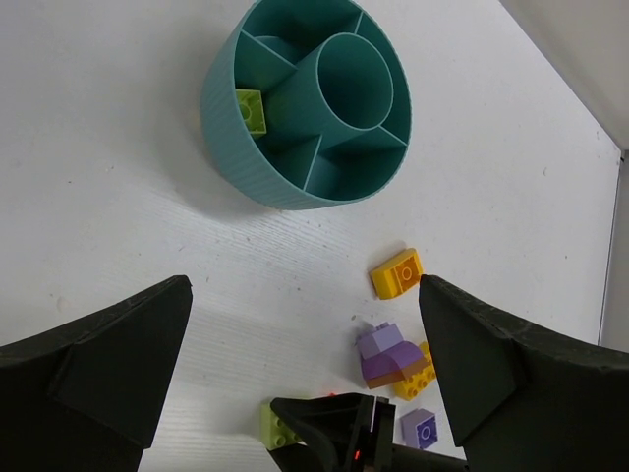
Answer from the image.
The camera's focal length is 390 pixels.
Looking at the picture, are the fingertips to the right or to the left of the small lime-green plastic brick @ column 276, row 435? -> right
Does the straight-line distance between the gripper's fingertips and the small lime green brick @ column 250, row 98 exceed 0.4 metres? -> No.
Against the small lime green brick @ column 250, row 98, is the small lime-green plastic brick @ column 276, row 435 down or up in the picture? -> down
